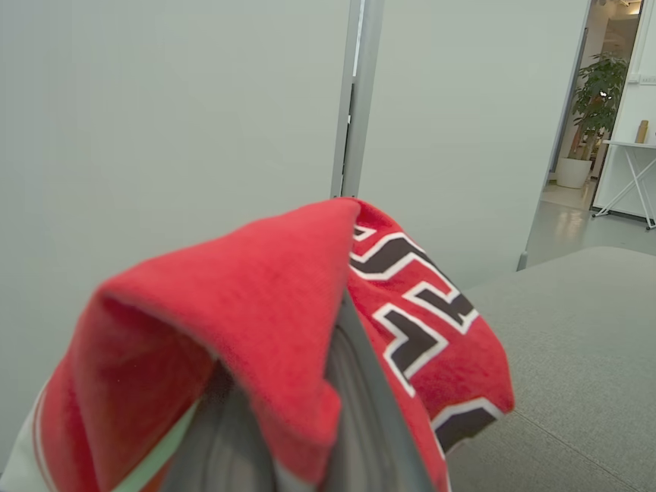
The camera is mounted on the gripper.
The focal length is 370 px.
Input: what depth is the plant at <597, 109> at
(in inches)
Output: approximately 164.5 inches
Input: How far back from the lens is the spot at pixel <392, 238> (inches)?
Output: approximately 5.0 inches
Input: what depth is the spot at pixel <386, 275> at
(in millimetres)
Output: approximately 118 millimetres
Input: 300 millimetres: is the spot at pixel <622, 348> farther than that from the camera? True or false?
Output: true
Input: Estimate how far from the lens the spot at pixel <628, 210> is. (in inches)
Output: approximately 150.0 inches
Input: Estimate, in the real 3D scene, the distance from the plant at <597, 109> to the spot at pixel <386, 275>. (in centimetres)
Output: approximately 520.7 centimetres
